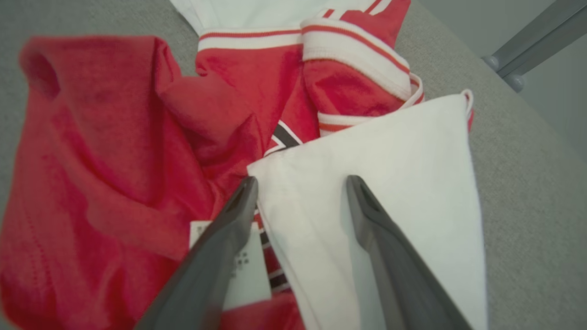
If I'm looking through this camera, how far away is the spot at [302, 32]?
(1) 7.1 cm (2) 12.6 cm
2
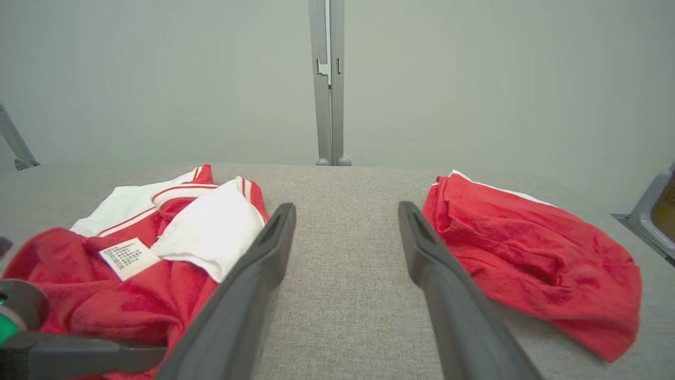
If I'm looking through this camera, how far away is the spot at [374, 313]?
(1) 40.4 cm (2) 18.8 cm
2
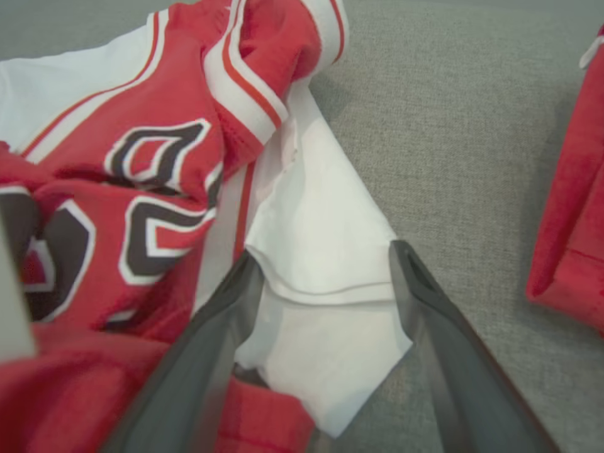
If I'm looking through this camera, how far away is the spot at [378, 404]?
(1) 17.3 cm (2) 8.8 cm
2
